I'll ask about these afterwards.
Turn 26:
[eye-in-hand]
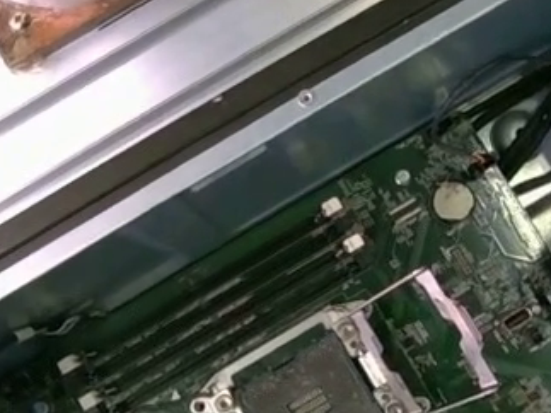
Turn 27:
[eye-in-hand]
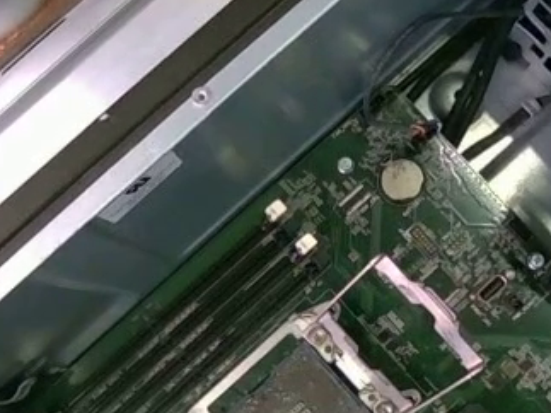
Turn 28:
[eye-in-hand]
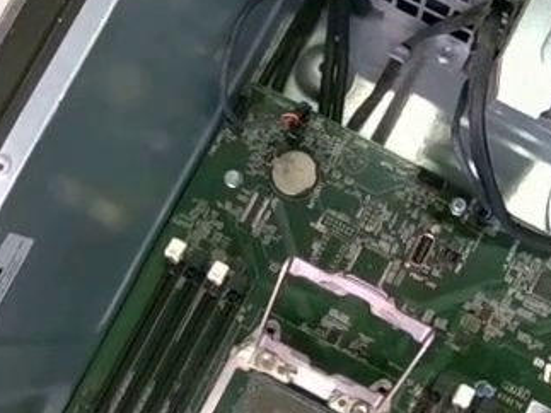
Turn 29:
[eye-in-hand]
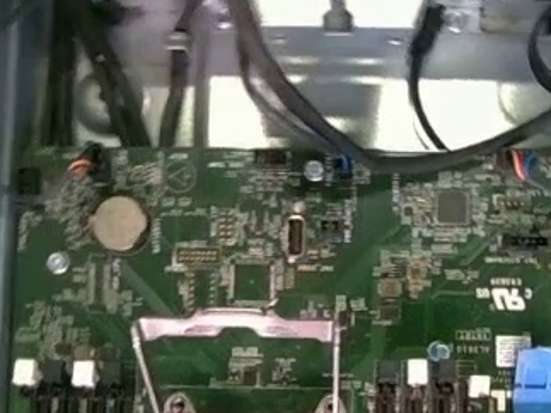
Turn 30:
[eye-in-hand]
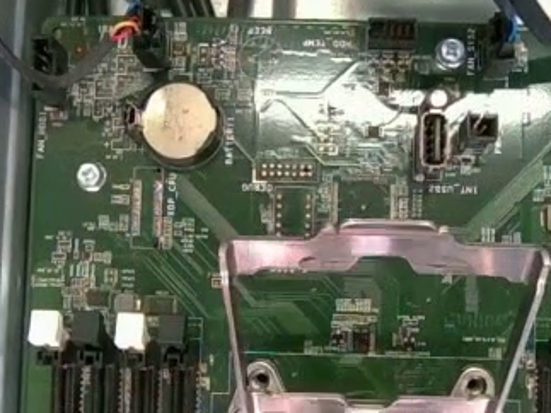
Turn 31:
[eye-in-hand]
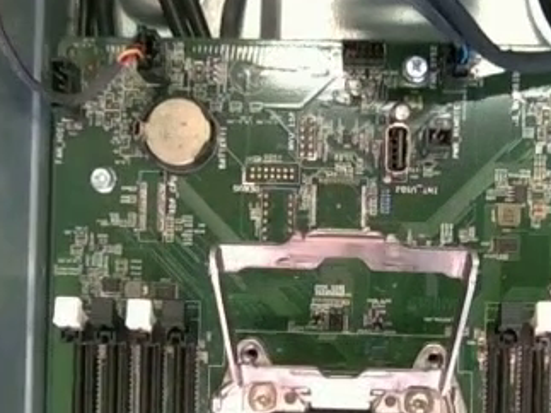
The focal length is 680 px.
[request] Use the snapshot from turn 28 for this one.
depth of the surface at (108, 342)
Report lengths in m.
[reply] 0.298
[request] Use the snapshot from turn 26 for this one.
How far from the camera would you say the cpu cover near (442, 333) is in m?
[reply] 0.327
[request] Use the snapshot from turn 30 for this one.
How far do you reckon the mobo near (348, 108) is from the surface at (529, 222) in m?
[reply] 0.056
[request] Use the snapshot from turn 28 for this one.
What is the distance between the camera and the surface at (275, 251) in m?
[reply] 0.301
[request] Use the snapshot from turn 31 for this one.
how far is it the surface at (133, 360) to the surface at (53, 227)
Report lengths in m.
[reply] 0.048
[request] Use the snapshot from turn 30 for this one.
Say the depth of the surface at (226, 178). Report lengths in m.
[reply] 0.182
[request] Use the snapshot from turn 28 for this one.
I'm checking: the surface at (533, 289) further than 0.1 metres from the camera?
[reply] yep
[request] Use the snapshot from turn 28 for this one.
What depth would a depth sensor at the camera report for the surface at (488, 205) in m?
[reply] 0.268
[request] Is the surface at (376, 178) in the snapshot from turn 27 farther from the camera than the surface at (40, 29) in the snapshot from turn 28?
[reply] yep
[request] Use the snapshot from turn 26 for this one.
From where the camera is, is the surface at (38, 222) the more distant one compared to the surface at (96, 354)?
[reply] nope
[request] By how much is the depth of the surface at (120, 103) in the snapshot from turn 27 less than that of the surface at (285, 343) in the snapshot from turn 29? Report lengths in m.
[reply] 0.065
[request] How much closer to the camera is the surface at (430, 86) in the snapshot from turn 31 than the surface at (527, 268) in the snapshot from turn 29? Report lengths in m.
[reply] 0.036
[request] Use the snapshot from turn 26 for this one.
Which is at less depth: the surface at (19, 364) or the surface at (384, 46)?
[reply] surface at (384, 46)
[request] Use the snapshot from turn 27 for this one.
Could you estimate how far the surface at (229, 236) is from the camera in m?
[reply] 0.324
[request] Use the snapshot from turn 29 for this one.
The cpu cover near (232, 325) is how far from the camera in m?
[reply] 0.198
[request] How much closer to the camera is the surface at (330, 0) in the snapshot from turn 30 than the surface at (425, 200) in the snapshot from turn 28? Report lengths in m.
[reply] 0.097
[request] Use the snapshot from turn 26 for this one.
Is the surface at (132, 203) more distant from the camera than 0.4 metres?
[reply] nope
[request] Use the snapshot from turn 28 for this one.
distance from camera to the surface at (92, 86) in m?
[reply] 0.176
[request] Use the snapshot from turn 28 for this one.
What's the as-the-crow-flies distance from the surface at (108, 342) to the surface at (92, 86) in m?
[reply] 0.154
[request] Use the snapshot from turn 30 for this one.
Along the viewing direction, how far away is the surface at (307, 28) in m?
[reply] 0.187
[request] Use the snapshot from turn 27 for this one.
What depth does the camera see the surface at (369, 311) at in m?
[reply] 0.313
